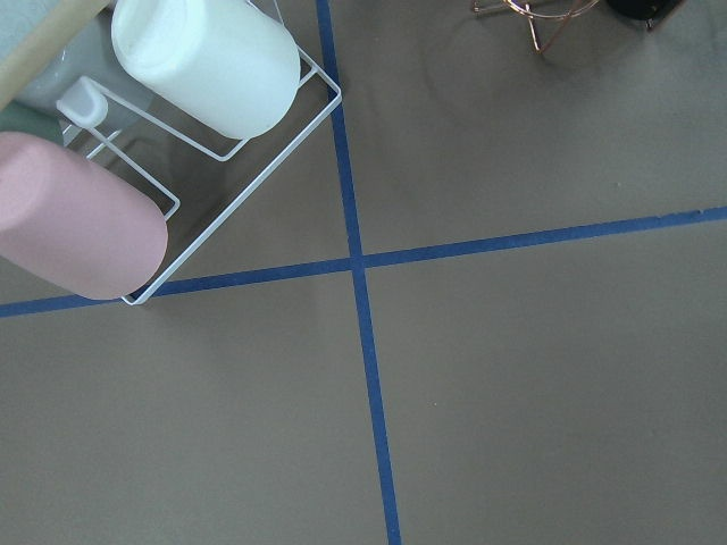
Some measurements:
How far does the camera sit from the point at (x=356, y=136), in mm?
410 millimeters, roughly.
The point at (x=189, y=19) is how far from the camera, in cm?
The point at (x=189, y=19) sits about 24.8 centimeters away.
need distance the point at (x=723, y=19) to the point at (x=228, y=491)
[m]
It comes to 0.530 meters.
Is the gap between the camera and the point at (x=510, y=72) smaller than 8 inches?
No.
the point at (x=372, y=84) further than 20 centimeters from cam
Yes.
